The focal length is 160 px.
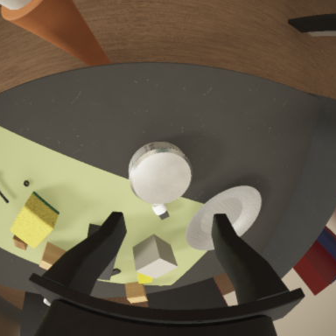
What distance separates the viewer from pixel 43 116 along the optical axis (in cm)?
16.4

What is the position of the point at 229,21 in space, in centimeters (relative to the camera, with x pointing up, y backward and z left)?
(102.3, -74.8, -40.8)

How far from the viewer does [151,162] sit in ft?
0.634

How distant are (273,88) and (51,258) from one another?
522mm

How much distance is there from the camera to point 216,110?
8.61 inches

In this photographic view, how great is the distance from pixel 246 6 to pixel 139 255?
62.09 inches

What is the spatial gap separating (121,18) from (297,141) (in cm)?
105.6

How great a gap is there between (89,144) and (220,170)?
0.692 feet

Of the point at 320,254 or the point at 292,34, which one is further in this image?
the point at 320,254

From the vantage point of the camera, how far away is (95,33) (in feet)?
2.135

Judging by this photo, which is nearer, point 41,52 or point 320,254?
point 41,52

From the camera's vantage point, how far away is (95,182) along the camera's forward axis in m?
0.224

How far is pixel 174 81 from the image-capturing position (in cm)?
18.8

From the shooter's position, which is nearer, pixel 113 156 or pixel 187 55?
pixel 113 156

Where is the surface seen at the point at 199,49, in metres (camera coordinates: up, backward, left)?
(0.752, -0.829, -0.191)

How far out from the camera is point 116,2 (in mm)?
572

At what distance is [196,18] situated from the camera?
716mm
